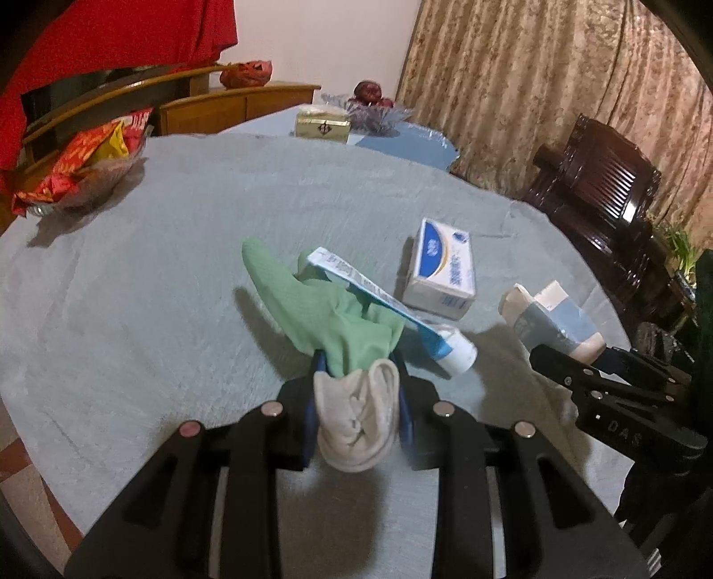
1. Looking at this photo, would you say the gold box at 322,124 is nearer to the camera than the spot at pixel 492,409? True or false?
False
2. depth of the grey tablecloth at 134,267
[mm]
211mm
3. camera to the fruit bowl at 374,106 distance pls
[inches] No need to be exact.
23in
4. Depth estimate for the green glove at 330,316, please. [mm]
128mm
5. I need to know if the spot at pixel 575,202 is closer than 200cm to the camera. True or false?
True
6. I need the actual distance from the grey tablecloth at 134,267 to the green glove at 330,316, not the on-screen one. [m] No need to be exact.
0.24m
